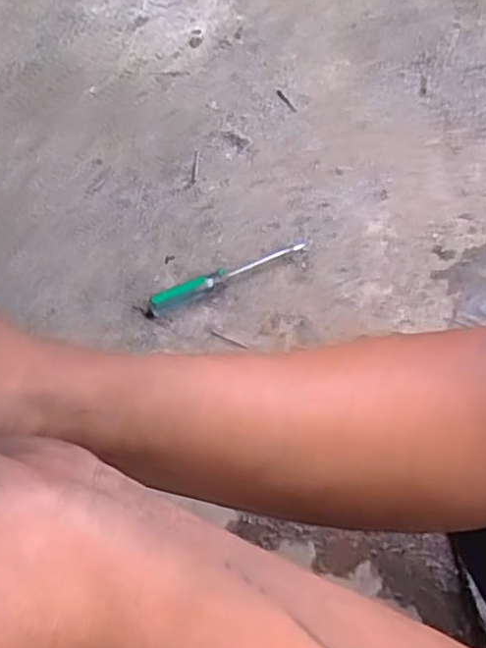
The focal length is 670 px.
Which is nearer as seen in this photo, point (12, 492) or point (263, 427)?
point (12, 492)

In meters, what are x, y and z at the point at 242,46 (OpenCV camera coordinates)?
(-0.001, -0.370, 0.868)

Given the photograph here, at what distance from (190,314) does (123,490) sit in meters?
0.535

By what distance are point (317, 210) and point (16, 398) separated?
1.967 ft

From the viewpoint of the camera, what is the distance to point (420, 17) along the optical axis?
87.5cm

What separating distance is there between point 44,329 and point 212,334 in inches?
7.31

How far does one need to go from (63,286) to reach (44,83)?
0.296 metres

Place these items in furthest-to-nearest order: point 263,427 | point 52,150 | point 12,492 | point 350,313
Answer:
point 52,150, point 350,313, point 263,427, point 12,492

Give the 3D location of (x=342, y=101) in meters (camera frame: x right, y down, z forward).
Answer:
(0.126, -0.285, 0.839)

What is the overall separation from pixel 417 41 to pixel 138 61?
370mm

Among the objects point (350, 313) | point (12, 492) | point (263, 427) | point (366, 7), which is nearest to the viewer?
point (12, 492)

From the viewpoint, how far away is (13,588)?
14.6cm

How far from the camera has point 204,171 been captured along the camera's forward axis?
31.04 inches

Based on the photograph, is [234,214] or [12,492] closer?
[12,492]

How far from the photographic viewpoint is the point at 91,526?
161 mm

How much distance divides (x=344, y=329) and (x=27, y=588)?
595 mm

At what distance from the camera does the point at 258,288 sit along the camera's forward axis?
0.734 meters

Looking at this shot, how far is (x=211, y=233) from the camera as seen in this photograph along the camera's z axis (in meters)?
0.764

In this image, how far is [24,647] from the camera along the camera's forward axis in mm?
150

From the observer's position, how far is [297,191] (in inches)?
30.84

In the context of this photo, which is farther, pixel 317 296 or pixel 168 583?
pixel 317 296

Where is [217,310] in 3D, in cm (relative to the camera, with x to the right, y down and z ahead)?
(-2.8, -1.6, 72.3)

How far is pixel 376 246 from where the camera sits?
2.481 feet
